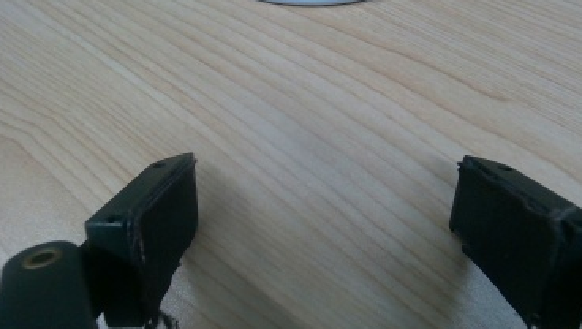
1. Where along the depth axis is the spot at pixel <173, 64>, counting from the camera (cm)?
Approximately 13.2 cm.
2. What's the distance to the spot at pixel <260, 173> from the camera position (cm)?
That's 11.1 cm.
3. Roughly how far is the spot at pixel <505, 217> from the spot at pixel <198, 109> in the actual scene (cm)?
Around 9.7 cm, point to point.
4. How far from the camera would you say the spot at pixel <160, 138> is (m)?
Roughly 0.117 m from the viewpoint.
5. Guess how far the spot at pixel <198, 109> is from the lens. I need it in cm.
12.2 cm.
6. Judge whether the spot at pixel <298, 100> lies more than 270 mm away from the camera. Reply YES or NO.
NO
